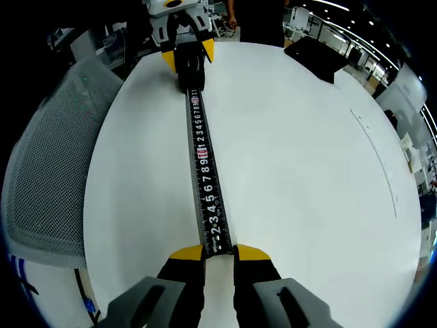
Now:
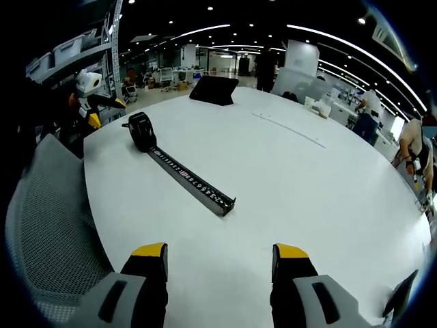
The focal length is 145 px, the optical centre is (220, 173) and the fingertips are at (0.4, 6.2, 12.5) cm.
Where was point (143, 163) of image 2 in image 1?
[174, 107]
